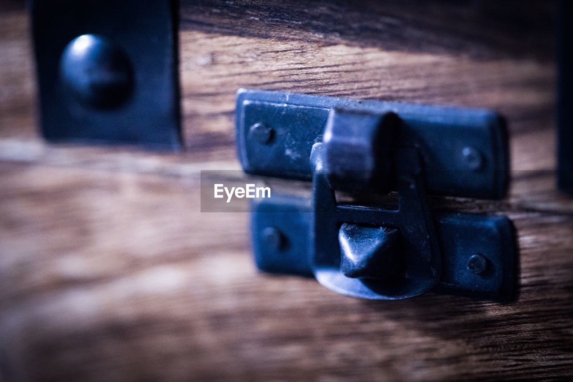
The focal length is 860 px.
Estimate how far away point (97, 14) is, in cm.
13.1
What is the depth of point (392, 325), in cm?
12.0
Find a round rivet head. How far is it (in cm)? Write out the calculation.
Pixel: (96, 71)
Edge pixels: (68, 43), (124, 100)
Size in the image = sqrt((124 - 68)**2 + (100 - 43)**2) = 80 px
True size ~ 1.2 cm
Distance from the camera = focal length * true size / size in the image = 860 * 1.2 / 80 = 12.9 cm
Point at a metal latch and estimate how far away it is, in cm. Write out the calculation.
Pixel: (378, 169)
Edge pixels: (238, 147), (513, 241)
Size in the image = sqrt((513 - 238)**2 + (241 - 147)**2) = 291 px
True size ~ 3.6 cm
Distance from the camera = focal length * true size / size in the image = 860 * 3.6 / 291 = 10.6 cm
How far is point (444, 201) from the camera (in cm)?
10.8
